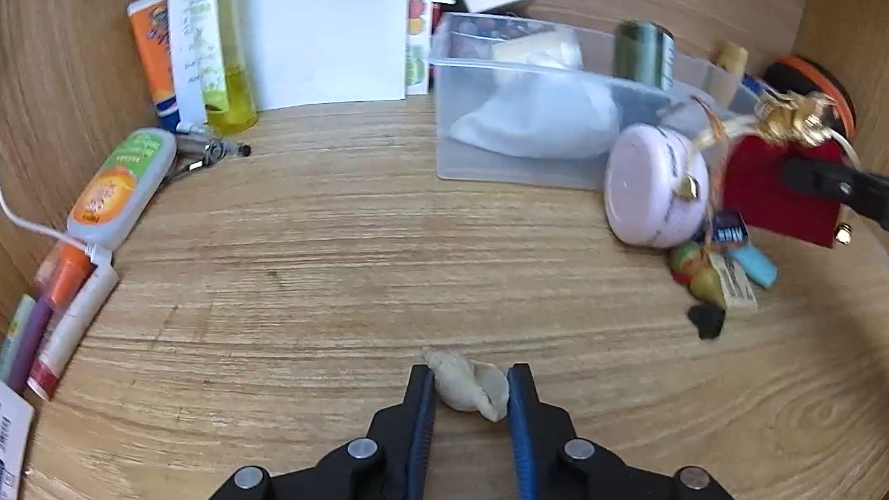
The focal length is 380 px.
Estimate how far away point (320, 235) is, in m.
0.179
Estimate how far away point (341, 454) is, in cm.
7.2
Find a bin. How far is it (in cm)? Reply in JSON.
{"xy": [473, 158], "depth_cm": 20.6}
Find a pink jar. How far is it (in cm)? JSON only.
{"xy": [654, 183], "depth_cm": 15.4}
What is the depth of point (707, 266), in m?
0.168
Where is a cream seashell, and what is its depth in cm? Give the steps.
Position in the image: (469, 384)
Edge pixels: (455, 410), (471, 360)
Span in the image = √((471 - 455)² + (410 - 360)²) = 52 px
True span ≈ 1.8 cm
Depth = focal length · true span / span in the image = 380 · 1.8 / 52 = 13.2 cm
